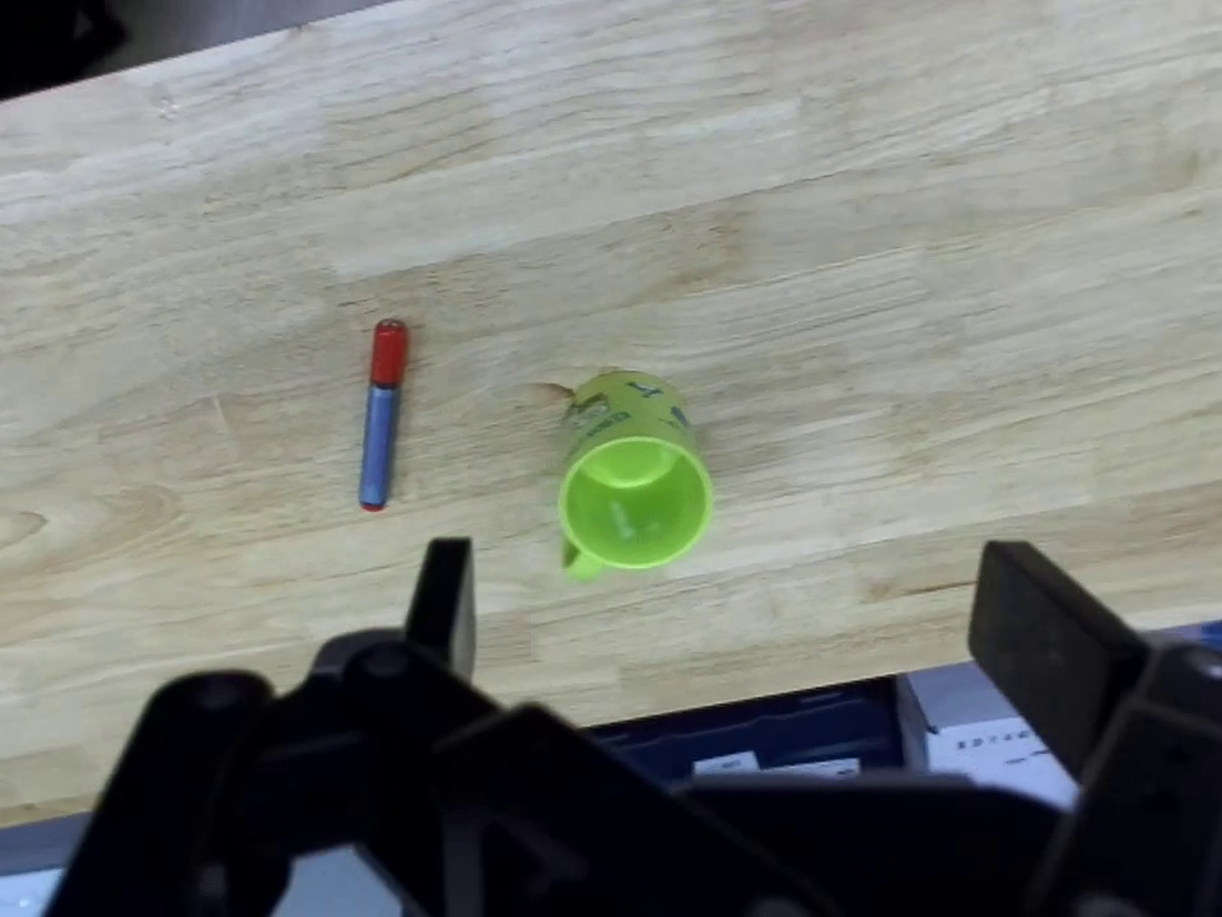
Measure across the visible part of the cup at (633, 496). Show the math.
Actual size: about 12.0 cm
Edges: (623, 372), (640, 569)
Size in pixels = sqrt((640 - 623)^2 + (569 - 372)^2) = 198 px
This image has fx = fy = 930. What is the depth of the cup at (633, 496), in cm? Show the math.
Depth = focal length * actual size / size in pixels = 930 * 12.0 / 198 = 56.4 cm
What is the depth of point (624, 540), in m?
0.553
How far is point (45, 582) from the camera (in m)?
0.663
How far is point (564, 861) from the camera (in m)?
0.080
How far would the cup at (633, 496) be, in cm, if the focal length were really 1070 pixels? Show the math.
Depth = focal length * actual size / size in pixels = 1070 * 12.0 / 198 = 64.8 cm
